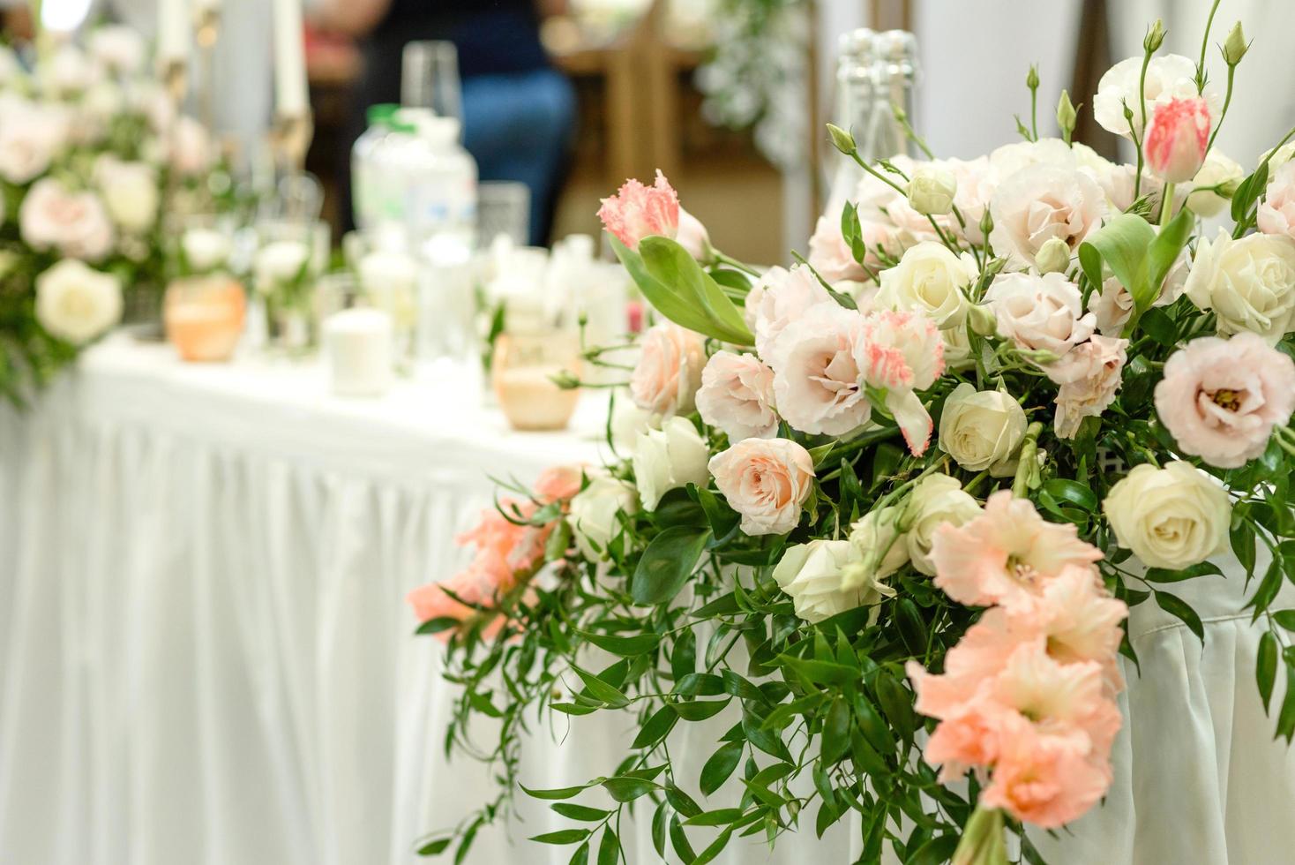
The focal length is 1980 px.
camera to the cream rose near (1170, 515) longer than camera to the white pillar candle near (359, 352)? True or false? false
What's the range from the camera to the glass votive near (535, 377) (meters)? 1.57
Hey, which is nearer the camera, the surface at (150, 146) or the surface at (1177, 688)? surface at (1177, 688)
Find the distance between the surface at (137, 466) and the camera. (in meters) 1.99
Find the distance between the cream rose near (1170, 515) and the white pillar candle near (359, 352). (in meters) 0.88
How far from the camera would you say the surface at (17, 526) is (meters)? 2.20
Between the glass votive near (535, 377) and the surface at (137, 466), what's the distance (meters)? 0.60
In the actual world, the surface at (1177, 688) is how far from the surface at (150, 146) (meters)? 1.45
